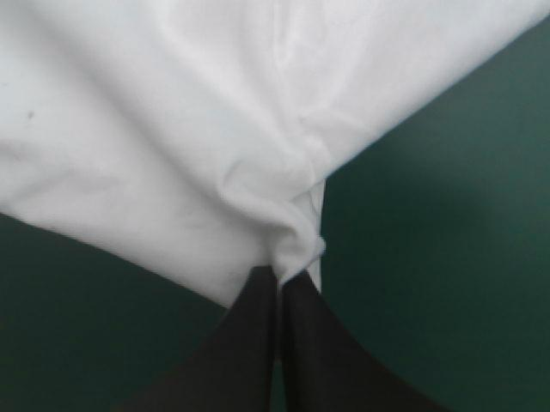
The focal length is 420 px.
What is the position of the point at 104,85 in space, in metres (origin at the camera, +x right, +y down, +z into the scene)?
(-0.052, -0.031, 0.131)

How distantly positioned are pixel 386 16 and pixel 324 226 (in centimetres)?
7.0

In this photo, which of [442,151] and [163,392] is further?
[442,151]

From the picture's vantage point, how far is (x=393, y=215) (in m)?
0.145

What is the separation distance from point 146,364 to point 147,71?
12.1 centimetres

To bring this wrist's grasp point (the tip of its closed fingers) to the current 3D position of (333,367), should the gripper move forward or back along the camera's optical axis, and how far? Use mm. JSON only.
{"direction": "back", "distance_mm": 50}

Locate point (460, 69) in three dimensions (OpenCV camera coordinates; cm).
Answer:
(5.4, -3.4, 12.5)

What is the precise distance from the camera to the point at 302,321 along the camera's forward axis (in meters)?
0.088

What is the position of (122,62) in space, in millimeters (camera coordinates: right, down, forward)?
(-45, -37, 127)

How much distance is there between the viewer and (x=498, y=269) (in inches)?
5.65

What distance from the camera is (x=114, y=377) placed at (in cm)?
18.2

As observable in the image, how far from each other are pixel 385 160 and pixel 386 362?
0.076 m

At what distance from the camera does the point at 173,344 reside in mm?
174

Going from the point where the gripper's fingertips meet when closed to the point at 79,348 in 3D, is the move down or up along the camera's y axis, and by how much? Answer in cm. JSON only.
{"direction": "down", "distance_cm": 3.6}

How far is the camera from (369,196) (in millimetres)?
145

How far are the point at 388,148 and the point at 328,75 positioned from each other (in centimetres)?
3.2

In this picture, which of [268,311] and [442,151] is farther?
[442,151]

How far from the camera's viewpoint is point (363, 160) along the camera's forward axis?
0.142 meters

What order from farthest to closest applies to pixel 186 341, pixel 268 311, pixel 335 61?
pixel 186 341
pixel 335 61
pixel 268 311

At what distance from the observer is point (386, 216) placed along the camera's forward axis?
0.478 feet

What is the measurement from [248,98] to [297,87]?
0.015 metres

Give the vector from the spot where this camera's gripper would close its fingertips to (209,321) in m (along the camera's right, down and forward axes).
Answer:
(-0.026, 0.020, 0.043)

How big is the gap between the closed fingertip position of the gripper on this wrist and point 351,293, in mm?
42

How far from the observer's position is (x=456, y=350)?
0.153 m

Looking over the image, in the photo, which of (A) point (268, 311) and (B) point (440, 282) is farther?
(B) point (440, 282)

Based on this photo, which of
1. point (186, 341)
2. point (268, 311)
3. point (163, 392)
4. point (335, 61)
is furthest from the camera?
point (186, 341)

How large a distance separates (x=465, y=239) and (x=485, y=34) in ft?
0.212
